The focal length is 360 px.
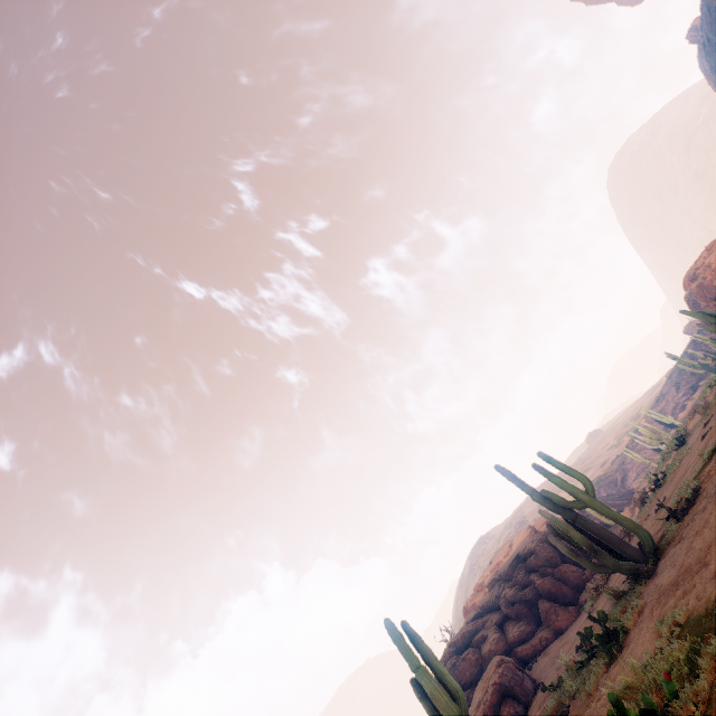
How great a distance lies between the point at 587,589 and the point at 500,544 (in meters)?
67.7

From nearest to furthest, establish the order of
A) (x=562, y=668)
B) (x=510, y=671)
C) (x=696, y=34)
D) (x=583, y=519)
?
(x=583, y=519)
(x=562, y=668)
(x=510, y=671)
(x=696, y=34)

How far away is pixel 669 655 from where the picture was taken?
3.73 meters

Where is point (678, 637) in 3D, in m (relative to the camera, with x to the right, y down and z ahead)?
(3.56, 3.10, 3.97)

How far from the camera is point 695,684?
2770 millimetres

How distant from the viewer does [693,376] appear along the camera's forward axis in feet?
182

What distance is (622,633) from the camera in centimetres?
624

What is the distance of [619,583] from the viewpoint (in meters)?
10.4

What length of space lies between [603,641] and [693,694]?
157 inches

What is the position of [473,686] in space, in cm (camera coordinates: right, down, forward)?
(544, 1542, 1681)

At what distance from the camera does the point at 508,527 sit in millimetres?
75375

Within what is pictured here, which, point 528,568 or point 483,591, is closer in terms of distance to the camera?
point 528,568

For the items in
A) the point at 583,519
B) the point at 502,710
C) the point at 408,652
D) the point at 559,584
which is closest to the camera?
the point at 408,652

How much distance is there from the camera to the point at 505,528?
77062mm

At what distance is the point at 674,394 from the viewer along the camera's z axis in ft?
190

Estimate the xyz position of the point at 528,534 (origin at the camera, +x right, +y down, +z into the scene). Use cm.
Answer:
(1048, 1082, 2198)

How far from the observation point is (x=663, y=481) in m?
16.3

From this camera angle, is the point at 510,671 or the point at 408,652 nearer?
the point at 408,652

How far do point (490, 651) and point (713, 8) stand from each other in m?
85.3

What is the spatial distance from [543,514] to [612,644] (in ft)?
10.1

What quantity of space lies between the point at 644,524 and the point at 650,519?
3.97 ft

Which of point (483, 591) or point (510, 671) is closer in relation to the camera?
point (510, 671)

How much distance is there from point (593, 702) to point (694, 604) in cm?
306
